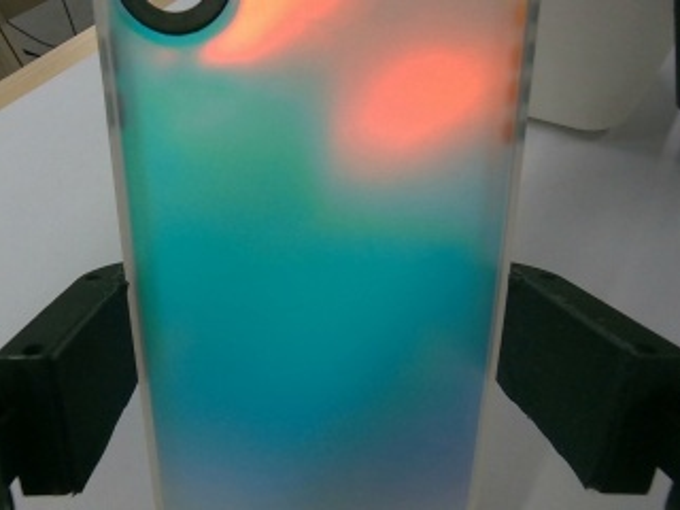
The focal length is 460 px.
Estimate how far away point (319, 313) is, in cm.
8.5
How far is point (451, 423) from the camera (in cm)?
9.2
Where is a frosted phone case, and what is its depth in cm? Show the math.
Location: (317, 115)
Edge pixels: (126, 255), (502, 255)
Apparent size = 502 - 126 = 376 px
Actual size ≈ 6.8 cm
Depth = focal length · actual size / apparent size = 460 · 6.8 / 376 = 8.3 cm
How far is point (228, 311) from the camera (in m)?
0.086
